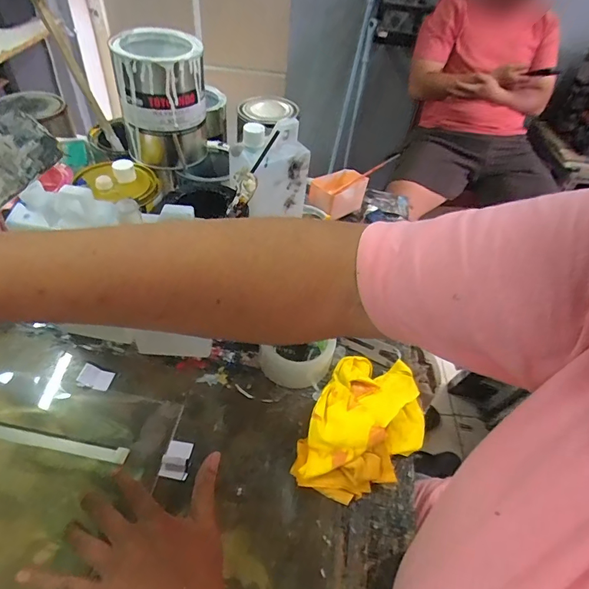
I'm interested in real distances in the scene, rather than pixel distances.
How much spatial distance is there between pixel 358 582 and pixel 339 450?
0.396 feet

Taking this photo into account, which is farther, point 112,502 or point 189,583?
point 112,502

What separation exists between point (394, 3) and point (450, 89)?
15.36 inches

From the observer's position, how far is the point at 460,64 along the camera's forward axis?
5.077ft

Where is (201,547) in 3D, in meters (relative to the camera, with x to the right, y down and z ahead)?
(-0.082, 0.224, 0.364)

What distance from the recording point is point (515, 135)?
1640 mm

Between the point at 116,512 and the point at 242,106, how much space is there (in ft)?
2.083

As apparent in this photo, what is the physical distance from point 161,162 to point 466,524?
539 mm

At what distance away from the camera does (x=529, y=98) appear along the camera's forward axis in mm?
1761

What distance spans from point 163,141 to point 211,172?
122 millimetres

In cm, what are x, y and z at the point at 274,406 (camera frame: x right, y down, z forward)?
(-2.6, 14.1, 51.6)

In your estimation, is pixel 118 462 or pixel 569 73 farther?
pixel 569 73

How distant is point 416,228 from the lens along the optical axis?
0.278 m

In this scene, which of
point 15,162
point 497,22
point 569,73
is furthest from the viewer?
point 569,73

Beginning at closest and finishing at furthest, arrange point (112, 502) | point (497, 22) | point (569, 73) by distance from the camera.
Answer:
point (112, 502) → point (497, 22) → point (569, 73)

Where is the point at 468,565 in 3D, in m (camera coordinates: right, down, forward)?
(0.114, 0.178, 0.269)

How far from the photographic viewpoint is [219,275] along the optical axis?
0.232 m

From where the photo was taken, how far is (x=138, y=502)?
1.277 ft

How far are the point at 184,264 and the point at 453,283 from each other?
0.513 feet

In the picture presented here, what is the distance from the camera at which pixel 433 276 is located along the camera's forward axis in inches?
9.87

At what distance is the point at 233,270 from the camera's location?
0.235m

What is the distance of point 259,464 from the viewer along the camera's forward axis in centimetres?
46.2

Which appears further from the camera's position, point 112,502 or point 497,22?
point 497,22
